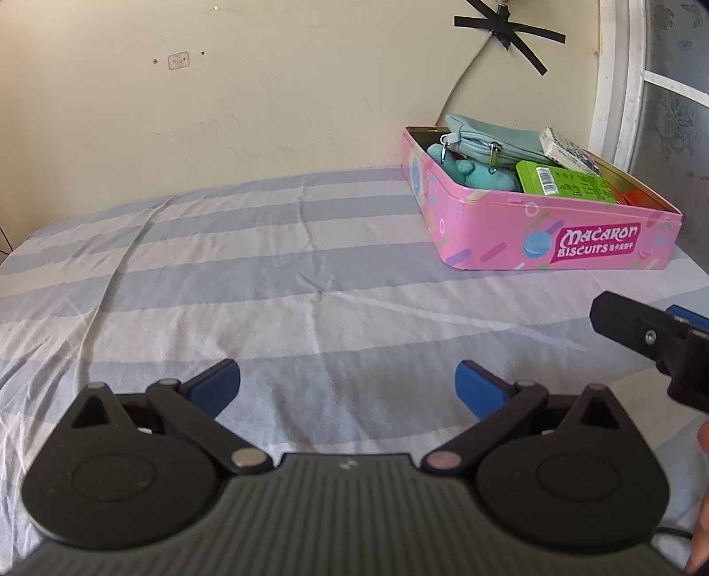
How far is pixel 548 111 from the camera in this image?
0.47 m

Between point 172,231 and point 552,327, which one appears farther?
point 172,231

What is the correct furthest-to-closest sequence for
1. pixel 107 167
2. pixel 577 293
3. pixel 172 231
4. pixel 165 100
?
pixel 107 167, pixel 165 100, pixel 172 231, pixel 577 293

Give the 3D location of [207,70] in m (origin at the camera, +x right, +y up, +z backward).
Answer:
(-0.201, 0.313, -0.376)

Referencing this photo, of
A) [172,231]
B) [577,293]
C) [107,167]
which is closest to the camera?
[577,293]

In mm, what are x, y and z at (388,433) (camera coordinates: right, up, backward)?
(22, -77, -160)

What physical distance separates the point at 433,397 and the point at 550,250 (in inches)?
6.86

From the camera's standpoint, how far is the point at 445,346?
0.20 meters

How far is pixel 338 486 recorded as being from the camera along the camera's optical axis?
0.05 m

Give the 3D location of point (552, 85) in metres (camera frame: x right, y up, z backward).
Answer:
(0.377, 0.366, -0.434)

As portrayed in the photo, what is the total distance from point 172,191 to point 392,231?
1.267 feet

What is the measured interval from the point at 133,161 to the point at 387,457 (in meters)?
0.57

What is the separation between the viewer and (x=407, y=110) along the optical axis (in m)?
0.46

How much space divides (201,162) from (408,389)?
1.522 feet

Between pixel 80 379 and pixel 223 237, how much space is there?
208 millimetres

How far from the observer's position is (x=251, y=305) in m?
0.24

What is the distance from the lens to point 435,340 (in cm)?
20.9

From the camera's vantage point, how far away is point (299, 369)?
196 mm

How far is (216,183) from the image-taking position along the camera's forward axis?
0.49 metres

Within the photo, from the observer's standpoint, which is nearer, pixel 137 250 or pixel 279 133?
pixel 137 250

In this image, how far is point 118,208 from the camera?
1.505ft

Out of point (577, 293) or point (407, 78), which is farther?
point (407, 78)
